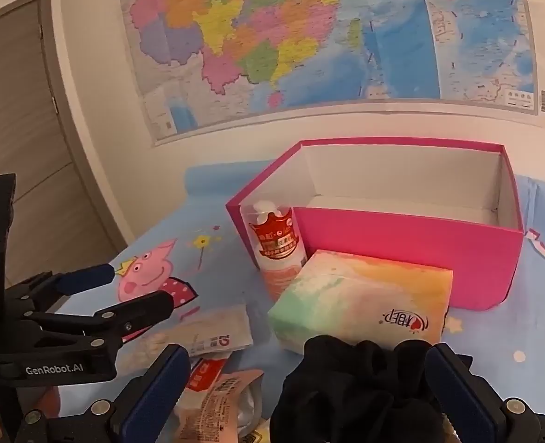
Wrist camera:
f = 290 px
Camera-wise, the spot at pixel [233, 356] or the spot at pixel [227, 28], which is closer?

The spot at pixel [233, 356]

Need the camera-distance difference: the spot at pixel [319, 245] minus the spot at pixel [318, 283].

45 mm

What depth would a depth sensor at the camera report for the spot at pixel [385, 32]?

300 mm

how much behind the spot at pixel [385, 234] is the spot at pixel [370, 167]

159 mm

